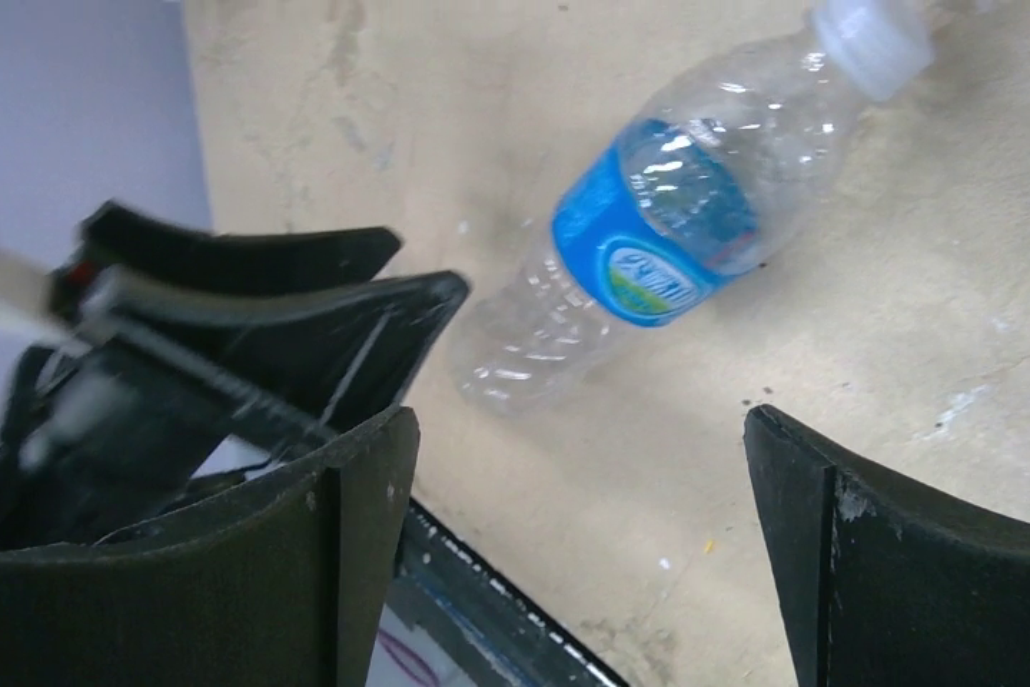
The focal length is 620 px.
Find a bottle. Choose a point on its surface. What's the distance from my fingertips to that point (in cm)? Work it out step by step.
Where the fingertips would meet: pixel (580, 417), depth ≈ 15.0 cm
Bottle: pixel (707, 182), depth ≈ 17.6 cm
Ahead = object depth − fingertip depth = 17.6 − 15.0 = 2.6 cm
Right of the fingertips ≈ 3.6 cm
Down from the fingertips ≈ -6.4 cm
Straight-line distance = √(ahead² + right² + down²) = √(2.6² + 3.6² + (-6.4)²) = 7.8 cm
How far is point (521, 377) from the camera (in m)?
0.349
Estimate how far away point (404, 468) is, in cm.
13.9
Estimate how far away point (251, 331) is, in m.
0.197
